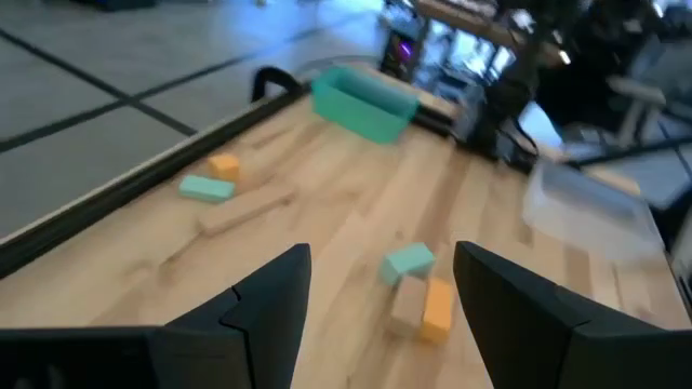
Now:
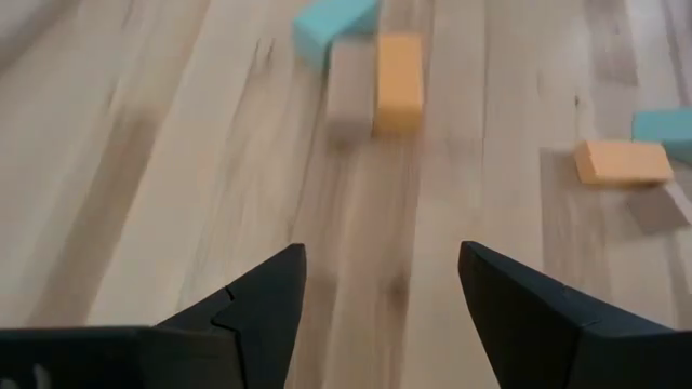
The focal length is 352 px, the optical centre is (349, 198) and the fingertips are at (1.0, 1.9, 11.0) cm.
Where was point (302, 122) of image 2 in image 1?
[373, 314]
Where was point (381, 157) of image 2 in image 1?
[417, 353]
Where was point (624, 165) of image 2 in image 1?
out of view
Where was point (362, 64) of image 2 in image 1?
[418, 292]
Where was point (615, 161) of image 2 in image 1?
out of view
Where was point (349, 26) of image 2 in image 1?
[414, 269]
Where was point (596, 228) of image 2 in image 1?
out of view
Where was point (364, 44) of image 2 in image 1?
[420, 281]
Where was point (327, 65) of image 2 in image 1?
[396, 287]
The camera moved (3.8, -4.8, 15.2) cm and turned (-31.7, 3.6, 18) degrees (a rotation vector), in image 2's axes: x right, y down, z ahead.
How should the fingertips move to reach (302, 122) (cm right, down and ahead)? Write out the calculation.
Match in image 1: (373, 314)
Lens distortion: small
Corrected for the turn = (373, 314) rotated by (31.7, -3.6, -18) degrees = (354, 107)
Disparity in x = 354 − 302 = 52 px
Pixels from centre = 354 − 349 = 5 px
Depth = (focal length × move right − pixels from centre × move ahead) / disparity = (352 × 3.8 − 5 × 15.2) / 52 = (1337.6 − 76) / 52 = 1261.6 / 52 = 24.3 cm
Right of the camera = (x − centre x) × depth / focal length = (302 − 349) × 24.3 / 352 = -3.2 cm
Down from the camera = (y − centre y) × depth / focal length = (122 − 198) × 24.3 / 352 = -5.2 cm
From the fingertips = (right, down, depth) − fingertips = (-3.2, -5.2, 24.3) − (1.0, 1.9, 11.0) = (-4.2, -7.1, 13.3) cm
Between the fingers? no
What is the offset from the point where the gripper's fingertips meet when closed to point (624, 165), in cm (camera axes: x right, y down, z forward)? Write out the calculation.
Match in image 1: out of view, so can't triangulate
Depth ≈ 24.2 cm
Right of the camera ≈ 19.2 cm
Down from the camera ≈ -2.3 cm
From the fingertips = (right, down, depth) − fingertips = (19.2, -2.3, 24.2) − (1.0, 1.9, 11.0) = (18.2, -4.2, 13.2) cm
Between the fingers? no
